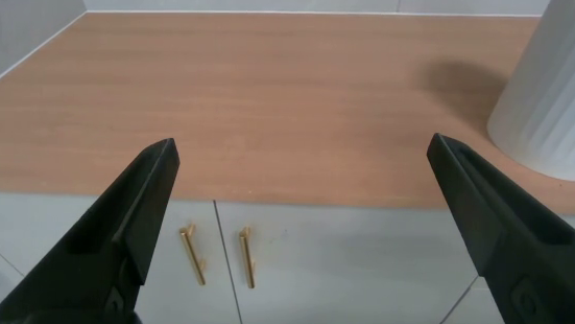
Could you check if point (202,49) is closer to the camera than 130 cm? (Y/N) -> Y.
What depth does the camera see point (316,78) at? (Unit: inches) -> Approx. 24.2 in.
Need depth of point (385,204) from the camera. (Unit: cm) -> Approx. 40.9 cm.
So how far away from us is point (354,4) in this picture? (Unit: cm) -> Approx. 84.5 cm.
